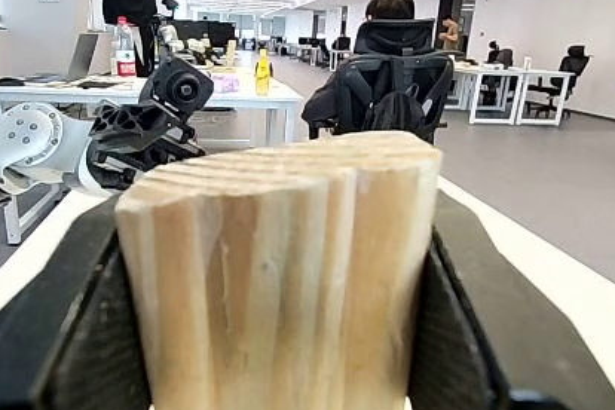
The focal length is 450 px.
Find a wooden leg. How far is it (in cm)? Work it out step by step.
Pixel: (274, 257)
Edges: (138, 317), (410, 317)
Span in the image = 410 − 138 = 272 px
Real span ≈ 4.1 cm
Depth = focal length × real span / span in the image = 450 × 4.1 / 272 = 6.8 cm
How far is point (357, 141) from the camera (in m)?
0.073
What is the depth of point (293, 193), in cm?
6.0
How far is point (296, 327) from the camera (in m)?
0.067
